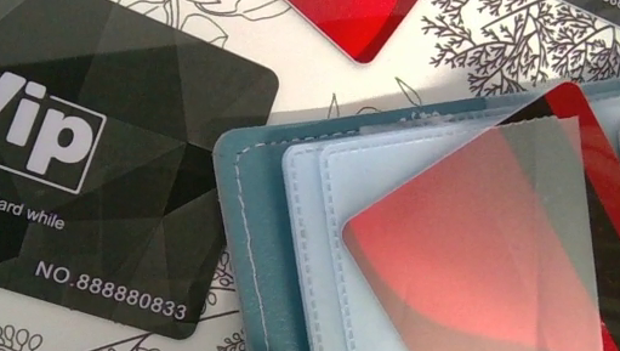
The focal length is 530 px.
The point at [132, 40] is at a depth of 0.095 metres.
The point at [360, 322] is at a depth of 0.096 metres.
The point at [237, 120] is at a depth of 0.100 metres.
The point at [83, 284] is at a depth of 0.088 metres.
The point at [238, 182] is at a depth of 0.096 metres.
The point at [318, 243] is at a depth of 0.095 metres.
